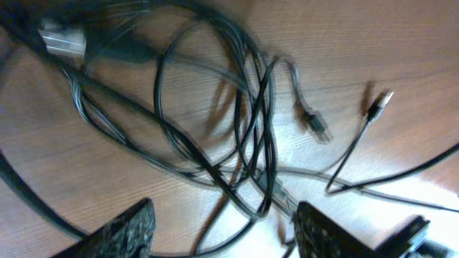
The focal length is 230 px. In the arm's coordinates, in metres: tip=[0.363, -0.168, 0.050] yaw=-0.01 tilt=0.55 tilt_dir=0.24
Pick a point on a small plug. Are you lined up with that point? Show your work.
Small plug: pixel (380, 103)
Spot straight below the gripper: (177, 155)
Offset right in the image ≈ 0.228 m
Offset up in the image ≈ 0.009 m
Image right, in the arm's axes = (cos(yaw), sin(yaw)) = (cos(-0.01), sin(-0.01)) = (1.000, -0.010)
Image up, in the arm's axes = (-sin(yaw), cos(yaw)) = (0.010, 1.000)
Move = offset right × image right + offset up × image up = 0.228 × (1.000, -0.010) + 0.009 × (0.010, 1.000) = (0.228, 0.007) m
Goal = tip + move = (0.363, -0.168) + (0.228, 0.007) = (0.591, -0.161) m
Length of the move = √(0.228² + 0.007²) = 0.228 m
Lined up (within 0.02 m)? 0.228 ≥ 0.02, so no
